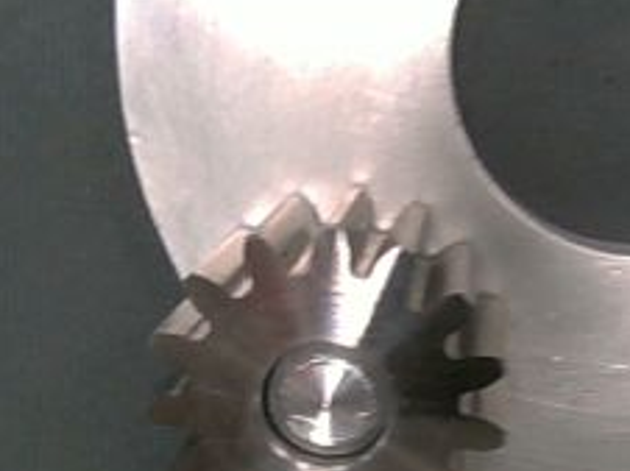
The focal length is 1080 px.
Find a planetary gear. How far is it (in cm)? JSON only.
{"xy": [324, 346], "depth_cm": 11.7}
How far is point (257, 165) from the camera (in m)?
0.14
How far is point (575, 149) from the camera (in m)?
0.14
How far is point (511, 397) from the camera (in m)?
0.15
